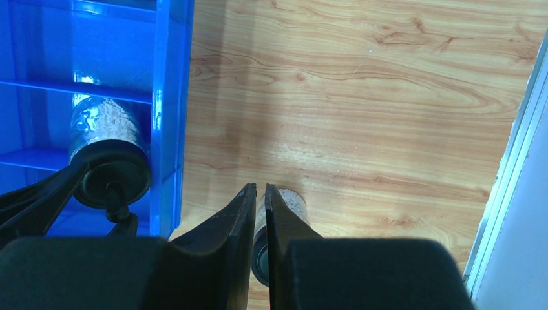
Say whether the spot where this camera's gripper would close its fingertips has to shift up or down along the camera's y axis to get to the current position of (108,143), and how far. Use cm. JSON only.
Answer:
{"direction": "up", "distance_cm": 2.8}

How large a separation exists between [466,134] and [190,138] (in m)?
0.336

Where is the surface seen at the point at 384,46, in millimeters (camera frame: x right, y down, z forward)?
(127, -120, 311)

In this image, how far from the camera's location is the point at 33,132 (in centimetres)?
33.2

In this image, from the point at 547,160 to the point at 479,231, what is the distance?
0.125m

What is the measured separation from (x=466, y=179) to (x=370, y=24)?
0.744 feet

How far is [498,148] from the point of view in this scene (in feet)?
1.107

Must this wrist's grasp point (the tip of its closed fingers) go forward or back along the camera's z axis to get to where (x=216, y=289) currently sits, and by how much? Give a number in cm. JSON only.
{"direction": "back", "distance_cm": 8.8}

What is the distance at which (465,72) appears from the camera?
316 mm

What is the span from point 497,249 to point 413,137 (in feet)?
0.848

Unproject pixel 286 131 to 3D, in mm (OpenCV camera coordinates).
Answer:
(18, -27, 336)

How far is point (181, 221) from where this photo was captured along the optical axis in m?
0.369

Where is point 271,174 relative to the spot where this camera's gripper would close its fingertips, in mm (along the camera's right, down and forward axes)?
(6, 6, 201)

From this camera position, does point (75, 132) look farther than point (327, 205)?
No

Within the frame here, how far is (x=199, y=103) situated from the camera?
32.9cm

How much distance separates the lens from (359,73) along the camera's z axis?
1.044ft

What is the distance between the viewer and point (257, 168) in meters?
0.348

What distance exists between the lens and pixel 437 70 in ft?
1.036

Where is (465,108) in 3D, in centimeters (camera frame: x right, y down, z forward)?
(23.0, -5.4, 32.6)

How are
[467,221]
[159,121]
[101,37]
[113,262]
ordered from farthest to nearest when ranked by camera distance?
[467,221] → [101,37] → [159,121] → [113,262]

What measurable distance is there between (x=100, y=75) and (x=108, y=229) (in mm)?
184

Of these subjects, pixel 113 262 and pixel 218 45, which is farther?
pixel 218 45

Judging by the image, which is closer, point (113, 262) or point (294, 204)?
point (113, 262)

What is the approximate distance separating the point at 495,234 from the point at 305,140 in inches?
13.63

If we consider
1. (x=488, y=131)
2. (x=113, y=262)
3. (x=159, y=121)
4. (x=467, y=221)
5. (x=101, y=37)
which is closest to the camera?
(x=113, y=262)

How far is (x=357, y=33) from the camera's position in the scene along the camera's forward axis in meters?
0.307

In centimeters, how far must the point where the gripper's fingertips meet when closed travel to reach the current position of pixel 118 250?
11.7
